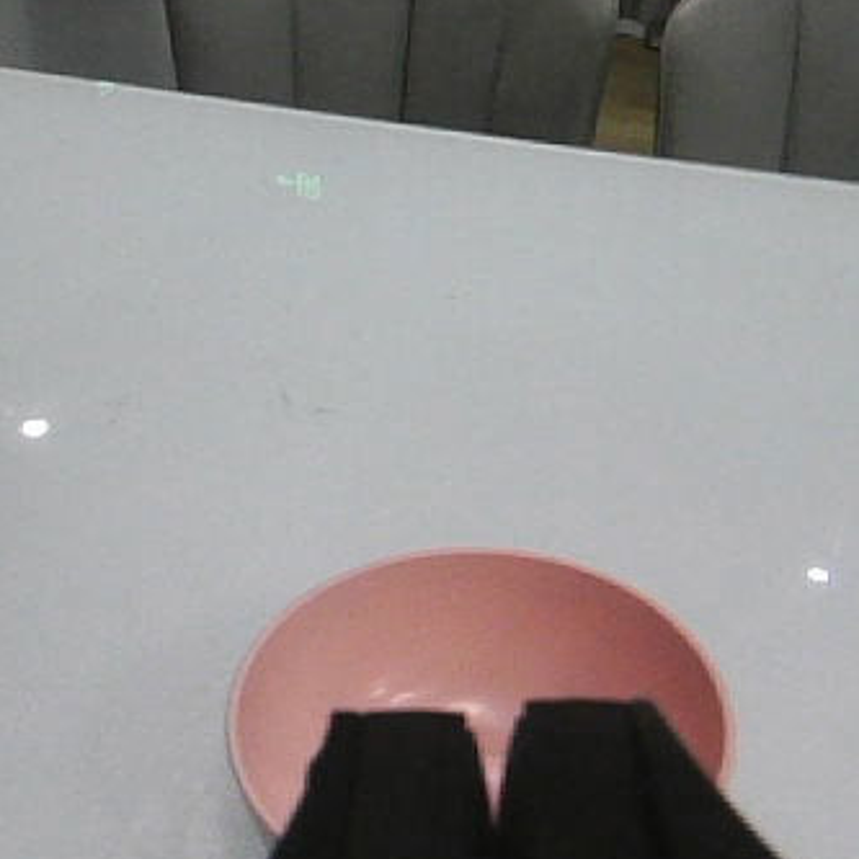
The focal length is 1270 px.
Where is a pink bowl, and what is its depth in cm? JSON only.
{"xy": [475, 633], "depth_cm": 40.2}
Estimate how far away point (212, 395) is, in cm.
59.1
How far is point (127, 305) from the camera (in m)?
0.67
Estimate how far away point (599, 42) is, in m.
1.22
